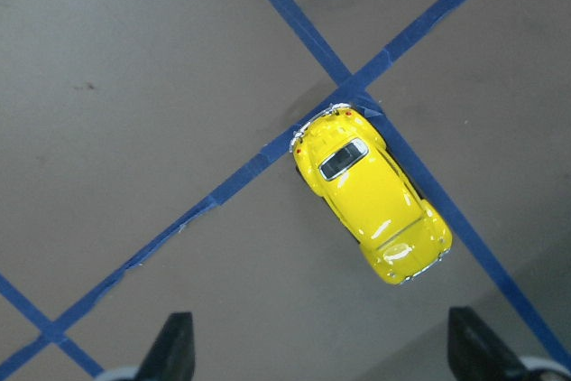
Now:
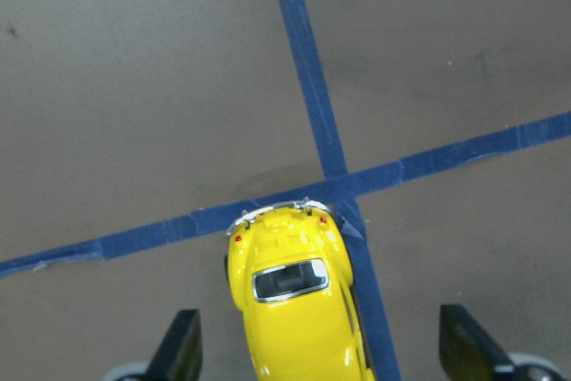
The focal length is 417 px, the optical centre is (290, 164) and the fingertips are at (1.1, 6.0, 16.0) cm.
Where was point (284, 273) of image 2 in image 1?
[337, 157]
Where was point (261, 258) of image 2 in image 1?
[318, 155]
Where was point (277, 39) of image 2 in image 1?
[262, 5]
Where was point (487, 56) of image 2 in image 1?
out of view
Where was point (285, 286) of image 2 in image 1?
[341, 165]
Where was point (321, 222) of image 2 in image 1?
[348, 115]
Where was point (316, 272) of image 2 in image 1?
[357, 147]
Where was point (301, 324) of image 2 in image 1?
[362, 183]
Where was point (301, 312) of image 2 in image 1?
[358, 176]
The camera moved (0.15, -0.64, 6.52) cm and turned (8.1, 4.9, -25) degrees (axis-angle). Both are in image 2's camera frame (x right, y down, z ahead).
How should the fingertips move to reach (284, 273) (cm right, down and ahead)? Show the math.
In image 1: (337, 157)
Lens distortion: small
With the camera's turn undone = (337, 157) rotated by (-8.1, -4.9, 25) degrees = (288, 227)
Disparity in y = 227 − 273 = -46 px
Pixels from centre = 227 − 164 = 63 px
Depth = (focal length × move down − pixels from centre × move ahead) ÷ disparity = (417 × (-0.64) − 63 × 6.52) ÷ (-46) = (-266.88 − 410.76) ÷ (-46) = -677.64 ÷ (-46) = 14.7 cm
Right of the camera = (x − centre x) × depth ÷ focal length = (284 − 290) × 14.7 ÷ 417 = -0.2 cm
Down from the camera = (y − centre y) × depth ÷ focal length = (273 − 164) × 14.7 ÷ 417 = 3.8 cm
Offset = (right, down, depth) − fingertips = (-0.2, 3.8, 14.7) − (1.1, 6.0, 16.0) = (-1.3, -2.2, -1.3) cm
Between the fingers? no
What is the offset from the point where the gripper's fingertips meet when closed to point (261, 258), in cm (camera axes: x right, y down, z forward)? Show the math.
In image 1: (318, 155)
Lens distortion: small
With the camera's turn undone = (318, 155) rotated by (-8.1, -4.9, 25) degrees = (272, 217)
Disparity in y = 217 − 258 = -41 px
Pixels from centre = 217 − 164 = 53 px
Depth = (focal length × move down − pixels from centre × move ahead) ÷ disparity = (417 × (-0.64) − 53 × 6.52) ÷ (-41) = (-266.88 − 345.56) ÷ (-41) = -612.44 ÷ (-41) = 14.9 cm
Right of the camera = (x − centre x) × depth ÷ focal length = (261 − 290) × 14.9 ÷ 417 = -1.0 cm
Down from the camera = (y − centre y) × depth ÷ focal length = (258 − 164) × 14.9 ÷ 417 = 3.4 cm
Offset = (right, down, depth) − fingertips = (-1.0, 3.4, 14.9) − (1.1, 6.0, 16.0) = (-2.1, -2.6, -1.1) cm
Between the fingers? no
